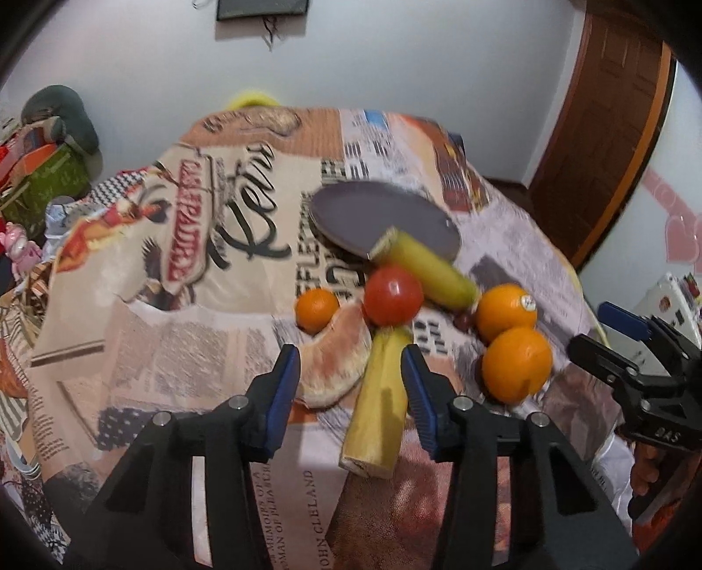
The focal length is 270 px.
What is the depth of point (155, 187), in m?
0.28
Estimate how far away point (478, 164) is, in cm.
165.0
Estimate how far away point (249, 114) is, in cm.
45.7
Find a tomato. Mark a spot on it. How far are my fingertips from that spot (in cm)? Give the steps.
Where the fingertips would meet: pixel (351, 353), depth ~ 13.1 cm
Tomato: pixel (393, 297), depth ~ 19.4 cm
Ahead = object depth - fingertip depth = 19.4 - 13.1 = 6.3 cm
Right of the fingertips ~ 3.1 cm
Down from the fingertips ~ -2.4 cm
Total distance = sqrt(ahead**2 + right**2 + down**2) = sqrt(6.3**2 + 3.1**2 + (-2.4)**2) = 7.4 cm
